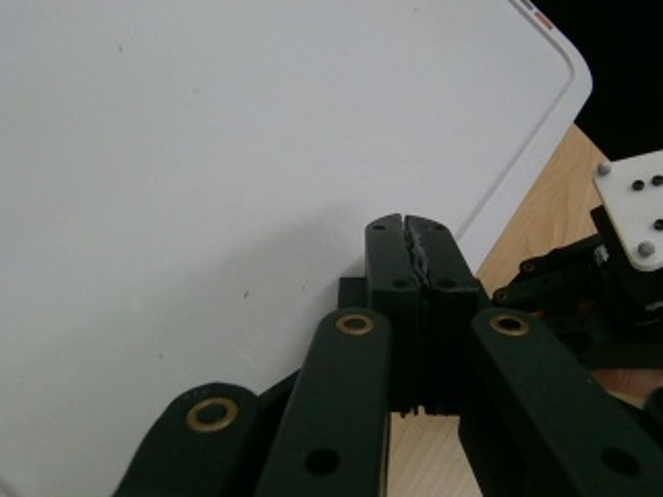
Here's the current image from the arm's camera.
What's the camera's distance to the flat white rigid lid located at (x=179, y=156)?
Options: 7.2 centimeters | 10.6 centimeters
10.6 centimeters
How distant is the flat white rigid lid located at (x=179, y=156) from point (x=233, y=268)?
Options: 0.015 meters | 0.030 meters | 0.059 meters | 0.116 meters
0.030 meters
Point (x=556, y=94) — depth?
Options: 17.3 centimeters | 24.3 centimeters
17.3 centimeters
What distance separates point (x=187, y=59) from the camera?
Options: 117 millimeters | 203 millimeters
117 millimeters
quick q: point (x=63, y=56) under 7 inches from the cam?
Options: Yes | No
Yes
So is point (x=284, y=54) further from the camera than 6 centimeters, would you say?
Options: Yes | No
Yes
